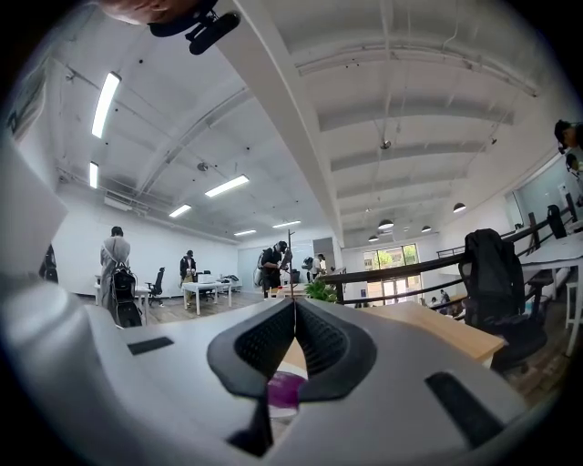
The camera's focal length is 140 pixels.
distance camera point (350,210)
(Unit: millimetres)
About 5729 millimetres.
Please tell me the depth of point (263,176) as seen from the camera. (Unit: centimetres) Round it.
About 373 centimetres.
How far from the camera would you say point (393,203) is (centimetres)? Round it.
About 503 centimetres.
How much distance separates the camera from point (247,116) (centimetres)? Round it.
About 201 centimetres.
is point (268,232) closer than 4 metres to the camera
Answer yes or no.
No.
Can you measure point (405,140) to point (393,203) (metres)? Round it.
About 3.10 metres.
